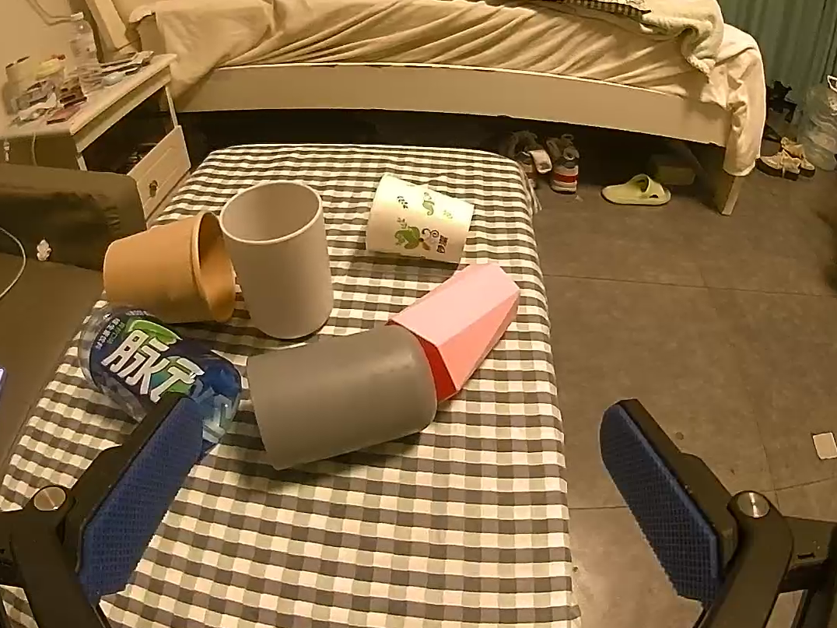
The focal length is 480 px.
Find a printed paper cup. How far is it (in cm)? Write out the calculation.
Position in the image: (420, 220)
Edge pixels: (370, 212), (468, 236)
Size in pixels = √((468 - 370)² + (236 - 212)²) = 101 px
Physical size ≈ 8.2 cm
Distance = focal length × physical size / size in pixels = 480 × 8.2 / 101 = 39.0 cm
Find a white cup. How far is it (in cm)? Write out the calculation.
Position in the image: (279, 271)
Edge pixels: (236, 275), (327, 246)
Size in pixels = √((327 - 236)² + (275 - 246)²) = 96 px
Physical size ≈ 6.6 cm
Distance = focal length × physical size / size in pixels = 480 × 6.6 / 96 = 33.0 cm
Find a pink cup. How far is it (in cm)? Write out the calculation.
Position in the image: (467, 328)
Edge pixels: (438, 286), (486, 354)
Size in pixels = √((486 - 438)² + (354 - 286)²) = 83 px
Physical size ≈ 5.5 cm
Distance = focal length × physical size / size in pixels = 480 × 5.5 / 83 = 31.8 cm
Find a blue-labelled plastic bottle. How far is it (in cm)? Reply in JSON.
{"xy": [155, 368], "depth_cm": 25.5}
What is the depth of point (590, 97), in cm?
120.0
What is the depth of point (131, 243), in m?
0.328
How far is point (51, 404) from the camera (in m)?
0.292
